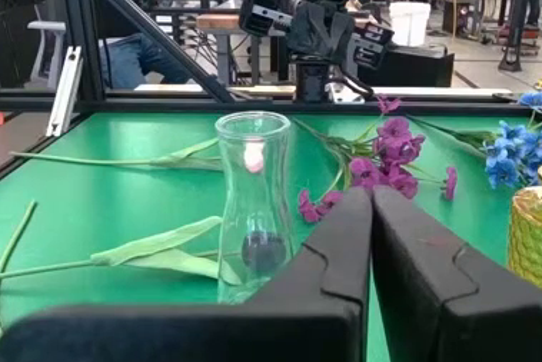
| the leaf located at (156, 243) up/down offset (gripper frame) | Down: 13.8 centimeters. |
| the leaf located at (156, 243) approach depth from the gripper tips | 19.3 centimeters. |
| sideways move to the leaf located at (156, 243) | Left: 12.9 centimeters. |
